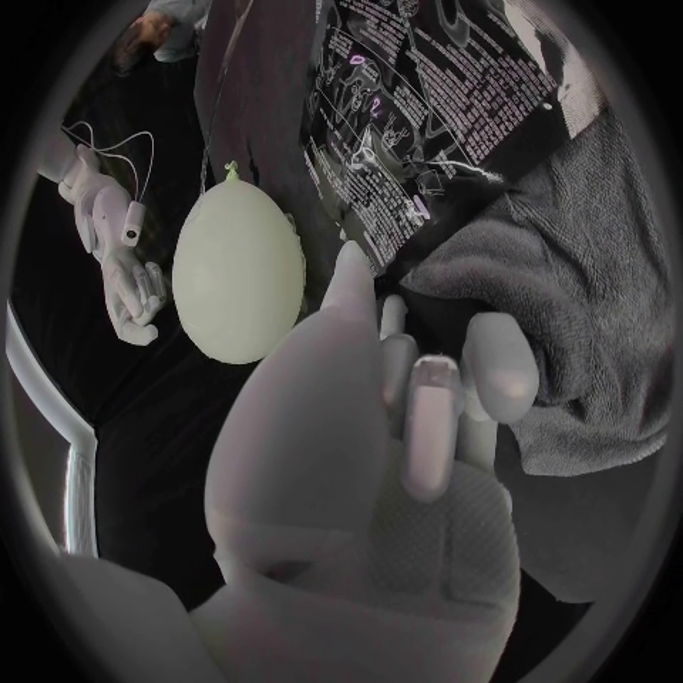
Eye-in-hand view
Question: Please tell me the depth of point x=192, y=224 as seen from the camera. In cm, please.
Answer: Around 14.0 centimeters.

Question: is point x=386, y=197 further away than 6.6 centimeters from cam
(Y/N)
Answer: Y.

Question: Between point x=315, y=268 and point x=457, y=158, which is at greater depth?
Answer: Point x=315, y=268.

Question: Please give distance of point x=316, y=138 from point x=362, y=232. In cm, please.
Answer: Around 7.3 centimeters.

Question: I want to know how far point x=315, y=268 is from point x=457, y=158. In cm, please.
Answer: Around 18.4 centimeters.

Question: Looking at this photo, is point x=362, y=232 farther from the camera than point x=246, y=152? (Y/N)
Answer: N.

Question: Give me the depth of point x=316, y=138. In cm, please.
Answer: Around 11.6 centimeters.

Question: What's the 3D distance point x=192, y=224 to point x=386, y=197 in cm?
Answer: Around 17.8 centimeters.

